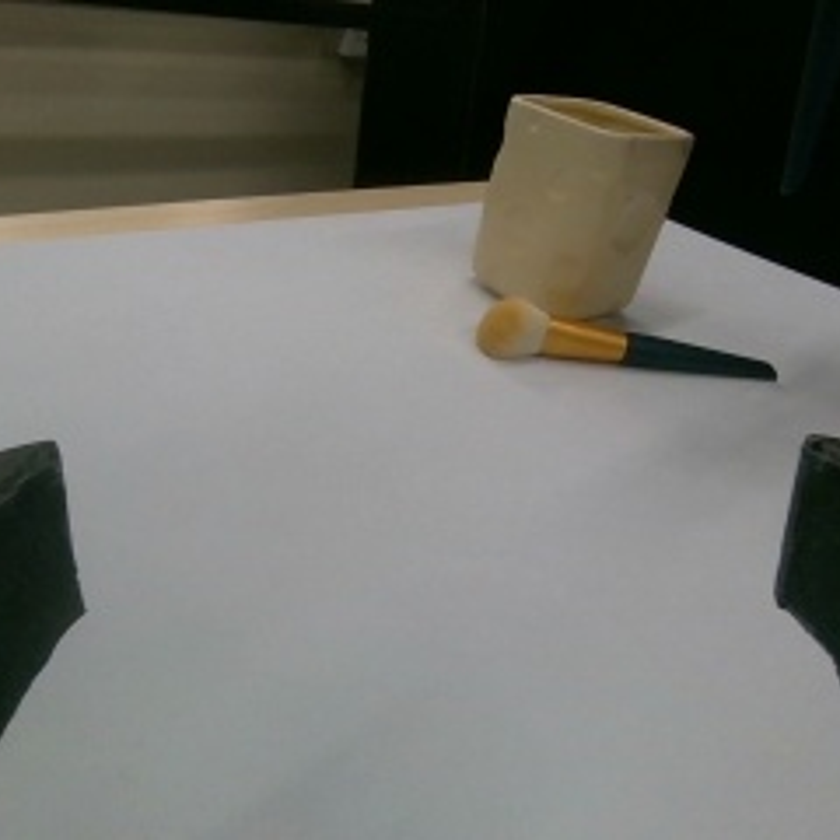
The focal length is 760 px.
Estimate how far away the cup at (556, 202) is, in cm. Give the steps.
True size ~ 9.4 cm
Edge pixels: (490, 184), (655, 231)
Apparent size = sqrt((655 - 490)**2 + (231 - 184)**2) = 172 px
Distance from the camera = focal length * true size / apparent size = 760 * 9.4 / 172 = 41.5 cm
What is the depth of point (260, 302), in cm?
39.4
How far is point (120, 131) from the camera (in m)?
1.511
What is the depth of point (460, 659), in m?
0.217
